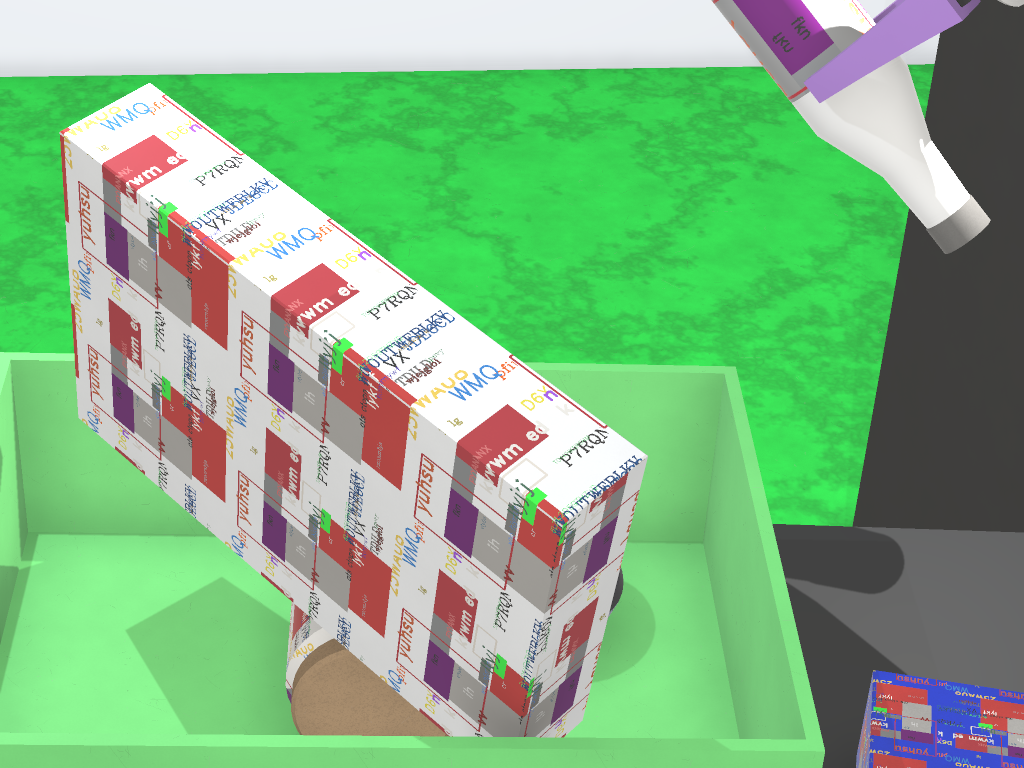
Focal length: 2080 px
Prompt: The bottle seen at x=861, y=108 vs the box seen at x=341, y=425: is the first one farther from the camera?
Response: yes

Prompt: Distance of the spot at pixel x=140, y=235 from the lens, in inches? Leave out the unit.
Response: 36.0

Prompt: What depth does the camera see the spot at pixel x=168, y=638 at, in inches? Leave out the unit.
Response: 43.6

